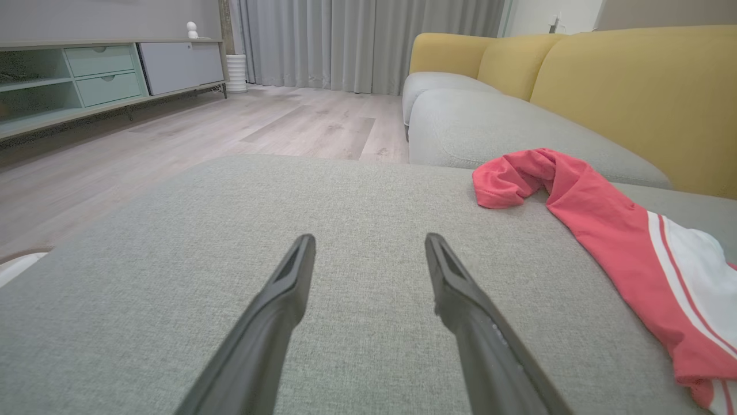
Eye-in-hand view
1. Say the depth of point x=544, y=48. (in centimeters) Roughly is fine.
142
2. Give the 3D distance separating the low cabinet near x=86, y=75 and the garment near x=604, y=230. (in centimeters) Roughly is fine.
217
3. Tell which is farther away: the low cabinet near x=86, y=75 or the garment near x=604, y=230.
low cabinet
